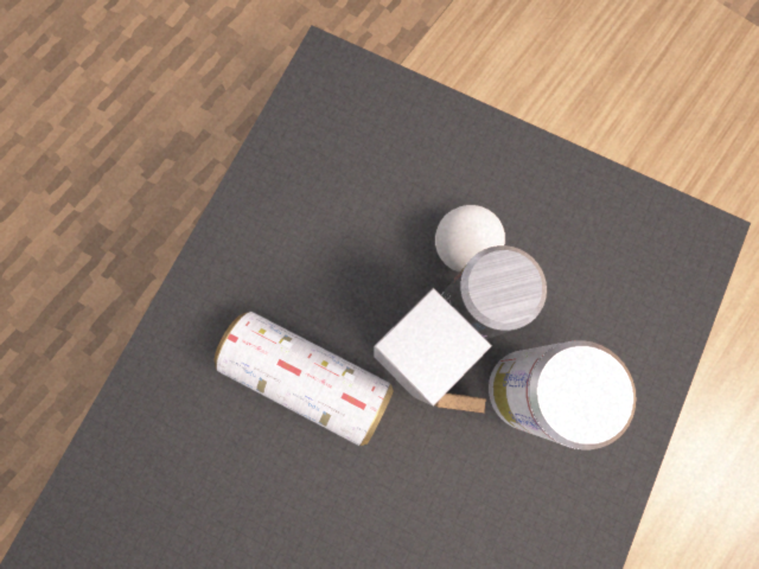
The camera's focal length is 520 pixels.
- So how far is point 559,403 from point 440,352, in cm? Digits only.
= 8.3
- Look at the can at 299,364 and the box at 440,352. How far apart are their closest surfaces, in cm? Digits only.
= 0.6
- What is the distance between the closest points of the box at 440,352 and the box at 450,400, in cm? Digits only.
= 0.7
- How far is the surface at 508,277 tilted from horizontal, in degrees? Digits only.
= 0
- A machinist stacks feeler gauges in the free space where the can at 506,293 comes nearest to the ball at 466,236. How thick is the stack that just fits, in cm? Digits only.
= 0.3
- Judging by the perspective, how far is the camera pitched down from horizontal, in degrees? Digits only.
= 80
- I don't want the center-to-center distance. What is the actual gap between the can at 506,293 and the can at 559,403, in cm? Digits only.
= 2.2
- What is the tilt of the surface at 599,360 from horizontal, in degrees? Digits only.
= 0
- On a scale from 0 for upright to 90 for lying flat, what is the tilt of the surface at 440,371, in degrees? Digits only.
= 90
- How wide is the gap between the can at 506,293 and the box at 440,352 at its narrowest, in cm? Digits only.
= 0.8
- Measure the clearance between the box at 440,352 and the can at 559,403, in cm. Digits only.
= 3.4
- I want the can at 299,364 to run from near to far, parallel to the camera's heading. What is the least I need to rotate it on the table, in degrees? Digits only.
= 67
